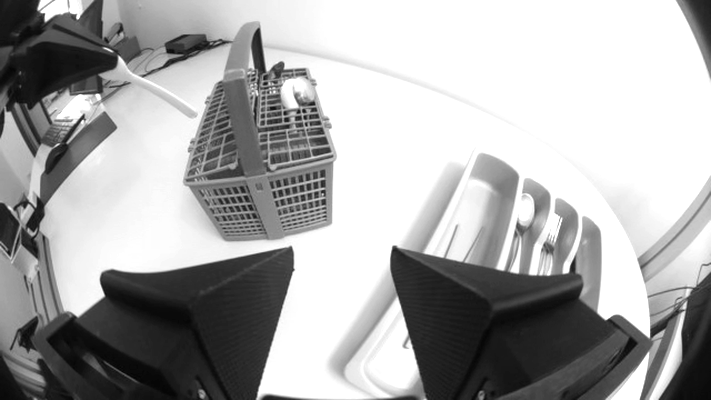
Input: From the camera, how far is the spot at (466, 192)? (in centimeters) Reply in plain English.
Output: Roughly 35.9 cm from the viewpoint.
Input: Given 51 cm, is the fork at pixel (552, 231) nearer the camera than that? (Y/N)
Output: Y.
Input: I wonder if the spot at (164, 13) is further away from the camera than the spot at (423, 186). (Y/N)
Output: Y.
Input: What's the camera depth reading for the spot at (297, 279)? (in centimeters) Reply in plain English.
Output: Estimated at 27.1 cm.
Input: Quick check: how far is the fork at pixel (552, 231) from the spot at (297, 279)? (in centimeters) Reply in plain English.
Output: I get 37.9 cm.
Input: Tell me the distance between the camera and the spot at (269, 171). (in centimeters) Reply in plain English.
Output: Close to 21.3 cm.
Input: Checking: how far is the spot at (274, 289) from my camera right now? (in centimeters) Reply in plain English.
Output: Roughly 9.4 cm from the viewpoint.
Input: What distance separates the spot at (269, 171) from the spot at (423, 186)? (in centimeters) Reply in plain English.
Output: Straight line: 24.2 cm.
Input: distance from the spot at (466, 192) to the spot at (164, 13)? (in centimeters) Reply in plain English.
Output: ~165.8 cm
